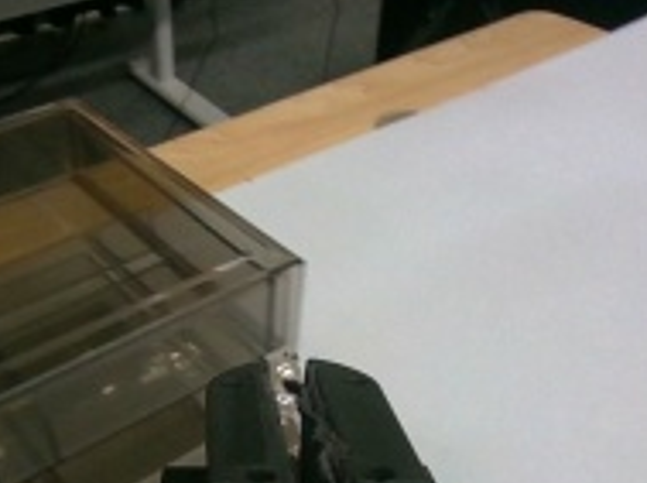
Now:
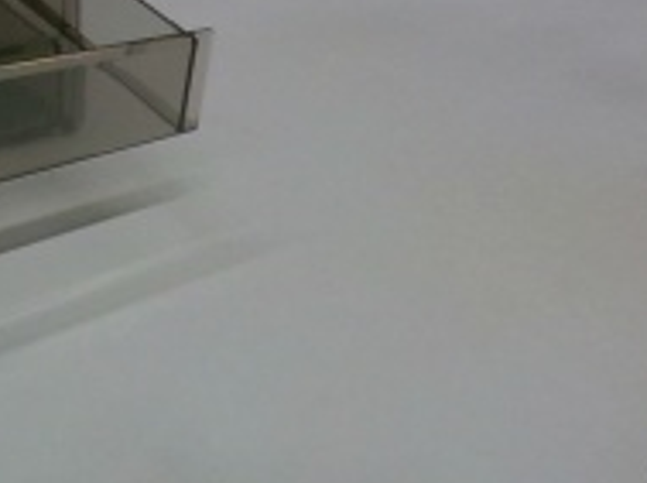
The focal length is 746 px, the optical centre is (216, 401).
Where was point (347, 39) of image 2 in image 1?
[527, 272]
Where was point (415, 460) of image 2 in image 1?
out of view
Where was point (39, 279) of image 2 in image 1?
out of view
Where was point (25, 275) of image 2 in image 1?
out of view
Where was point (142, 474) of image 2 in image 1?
out of view
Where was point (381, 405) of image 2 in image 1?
out of view
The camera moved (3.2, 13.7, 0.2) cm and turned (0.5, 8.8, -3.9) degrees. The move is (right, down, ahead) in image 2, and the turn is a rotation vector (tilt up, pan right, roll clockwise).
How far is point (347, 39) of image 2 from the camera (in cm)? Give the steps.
In image 1: (527, 272)
Lens distortion: small
Corrected for the turn = (527, 272) rotated by (-0.5, -8.8, 3.9) degrees = (407, 302)
Shift in y = 302 − 39 = 263 px
Pixels from centre = 302 − 401 = -99 px
Depth = (focal length × move down − pixels from centre × move ahead) ÷ shift = (746 × 13.7 − (-99) × 0.2) ÷ 263 = (10220.2 − (-19.8)) ÷ 263 = 10240 ÷ 263 = 38.9 cm
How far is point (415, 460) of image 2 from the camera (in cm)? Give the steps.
In image 1: out of view, so can't triangulate
Depth by eye ≈ 19.4 cm
